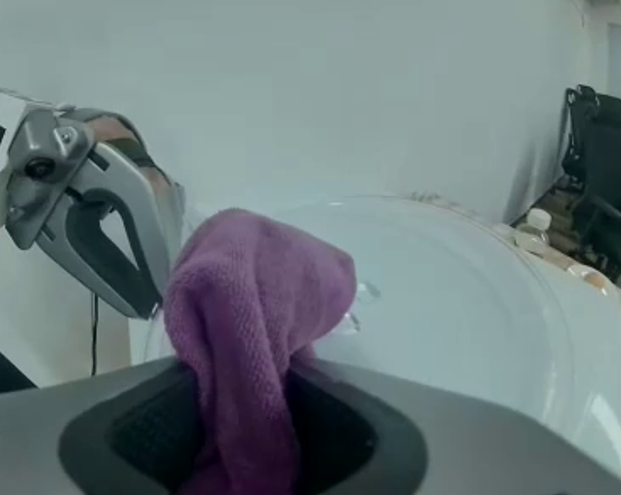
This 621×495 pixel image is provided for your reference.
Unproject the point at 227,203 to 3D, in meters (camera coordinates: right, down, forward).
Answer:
(-0.209, -0.113, 0.622)

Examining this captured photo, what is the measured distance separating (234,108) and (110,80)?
0.928 feet

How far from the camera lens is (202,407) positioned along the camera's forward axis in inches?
3.14

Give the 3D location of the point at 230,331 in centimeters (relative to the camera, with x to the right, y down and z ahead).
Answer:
(-2.4, 2.7, 7.6)

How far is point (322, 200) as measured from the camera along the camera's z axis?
782 millimetres

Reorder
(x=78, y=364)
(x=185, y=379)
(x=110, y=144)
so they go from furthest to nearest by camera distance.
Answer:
(x=78, y=364) → (x=110, y=144) → (x=185, y=379)

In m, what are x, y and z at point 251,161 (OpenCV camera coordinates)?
(-0.143, -0.218, 0.609)

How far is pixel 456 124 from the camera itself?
1.013 metres

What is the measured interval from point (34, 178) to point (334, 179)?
74.1 centimetres

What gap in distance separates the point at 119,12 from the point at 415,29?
2.874ft

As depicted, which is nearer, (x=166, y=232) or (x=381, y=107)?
(x=166, y=232)

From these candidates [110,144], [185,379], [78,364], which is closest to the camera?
[185,379]

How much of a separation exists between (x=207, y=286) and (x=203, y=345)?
0.86 inches

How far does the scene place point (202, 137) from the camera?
1.695 feet

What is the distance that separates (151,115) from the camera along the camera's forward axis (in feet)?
1.417

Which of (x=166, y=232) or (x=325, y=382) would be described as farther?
(x=166, y=232)

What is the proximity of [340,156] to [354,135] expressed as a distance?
0.077 m

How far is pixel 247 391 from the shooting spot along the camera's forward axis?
76mm

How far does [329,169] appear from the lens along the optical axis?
75.0cm

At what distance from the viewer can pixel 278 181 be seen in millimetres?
676

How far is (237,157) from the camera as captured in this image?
23.08 inches

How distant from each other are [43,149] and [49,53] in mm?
511

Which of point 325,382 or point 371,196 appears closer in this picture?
point 325,382
